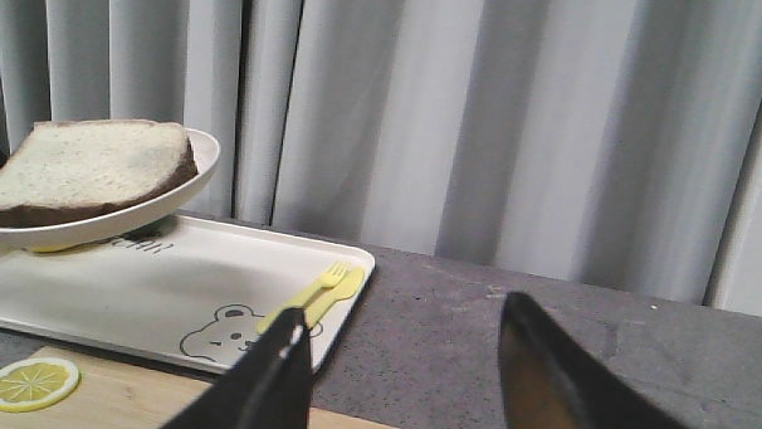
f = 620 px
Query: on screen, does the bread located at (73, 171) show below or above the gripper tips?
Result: In the frame, the bread located at (73, 171) is above the gripper tips.
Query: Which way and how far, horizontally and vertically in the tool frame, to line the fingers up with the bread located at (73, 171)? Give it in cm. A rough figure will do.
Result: Shift 25 cm left and 9 cm down.
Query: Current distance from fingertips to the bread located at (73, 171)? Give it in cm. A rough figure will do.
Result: The bread located at (73, 171) is 42 cm away.
